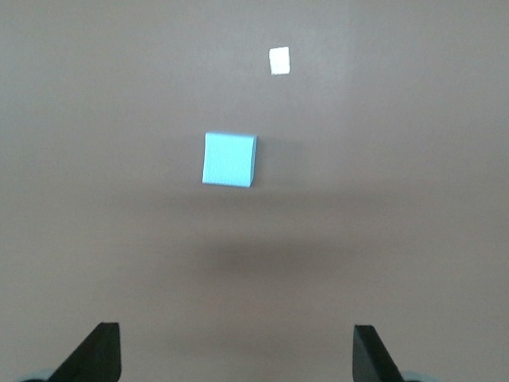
Is the blue block seen at [230, 160] narrow enough to fit between fingers that open to 3cm? no
Using the small pale scrap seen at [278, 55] as the origin, is the blue block seen at [230, 160] up or down along the image's vertical axis? down
